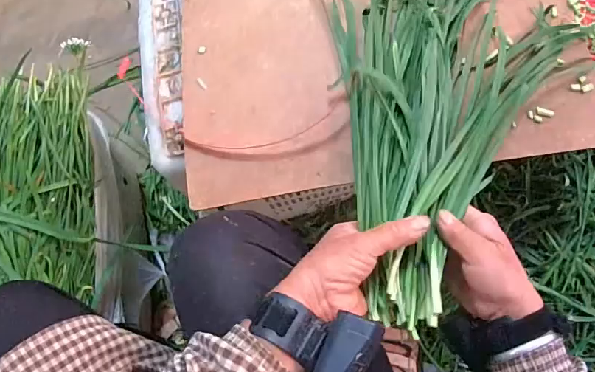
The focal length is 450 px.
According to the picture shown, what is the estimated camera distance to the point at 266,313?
0.311m

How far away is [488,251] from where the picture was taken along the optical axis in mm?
329

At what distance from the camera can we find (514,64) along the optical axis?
0.426 m

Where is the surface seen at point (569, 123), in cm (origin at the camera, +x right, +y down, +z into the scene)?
(28.6, -7.4, 41.7)

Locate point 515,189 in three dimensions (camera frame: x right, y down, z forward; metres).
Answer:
(0.315, 0.000, 0.606)

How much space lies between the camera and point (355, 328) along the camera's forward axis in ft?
0.971

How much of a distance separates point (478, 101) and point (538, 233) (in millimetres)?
274

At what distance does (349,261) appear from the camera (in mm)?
327

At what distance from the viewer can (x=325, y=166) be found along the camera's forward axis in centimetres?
42.9

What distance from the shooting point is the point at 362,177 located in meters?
0.392

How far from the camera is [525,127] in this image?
1.377 ft

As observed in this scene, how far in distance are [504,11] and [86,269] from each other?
58.6cm

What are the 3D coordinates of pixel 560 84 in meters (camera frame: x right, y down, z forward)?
(0.284, -0.119, 0.430)

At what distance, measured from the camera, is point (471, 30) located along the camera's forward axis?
447mm
